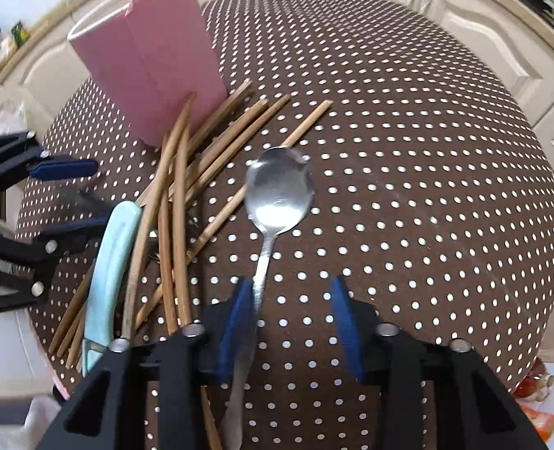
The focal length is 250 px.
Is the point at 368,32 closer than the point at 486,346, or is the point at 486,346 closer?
the point at 486,346

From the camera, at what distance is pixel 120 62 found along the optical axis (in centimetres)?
10.4

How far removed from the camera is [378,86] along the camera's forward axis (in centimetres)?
15.7

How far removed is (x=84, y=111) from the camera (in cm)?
20.5

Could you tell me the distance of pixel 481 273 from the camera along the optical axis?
11.2 centimetres

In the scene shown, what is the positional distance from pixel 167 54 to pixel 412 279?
191mm

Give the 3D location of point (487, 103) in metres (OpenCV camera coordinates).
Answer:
(0.182, -0.106, 0.142)

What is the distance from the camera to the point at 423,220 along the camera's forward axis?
0.127 metres

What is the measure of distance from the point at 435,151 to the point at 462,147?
0.084ft

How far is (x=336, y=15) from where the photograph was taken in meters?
0.193

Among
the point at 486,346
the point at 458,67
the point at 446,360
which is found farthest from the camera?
the point at 458,67

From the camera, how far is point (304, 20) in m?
0.194

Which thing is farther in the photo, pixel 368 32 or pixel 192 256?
pixel 368 32

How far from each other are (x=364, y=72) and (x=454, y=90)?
0.269 ft

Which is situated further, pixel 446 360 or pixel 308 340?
pixel 308 340

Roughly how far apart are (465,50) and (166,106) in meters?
0.298

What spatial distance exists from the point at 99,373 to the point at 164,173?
0.109 m

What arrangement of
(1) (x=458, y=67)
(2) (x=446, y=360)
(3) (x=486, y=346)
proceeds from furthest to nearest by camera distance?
(1) (x=458, y=67) → (3) (x=486, y=346) → (2) (x=446, y=360)

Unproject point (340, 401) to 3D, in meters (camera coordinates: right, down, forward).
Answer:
(0.032, 0.095, 0.108)

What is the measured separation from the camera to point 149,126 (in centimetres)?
15.6

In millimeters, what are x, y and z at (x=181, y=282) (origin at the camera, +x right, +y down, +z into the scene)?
(-49, 29, 121)

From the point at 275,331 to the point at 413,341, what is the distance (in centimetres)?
7.5

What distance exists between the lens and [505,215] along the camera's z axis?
0.382 ft
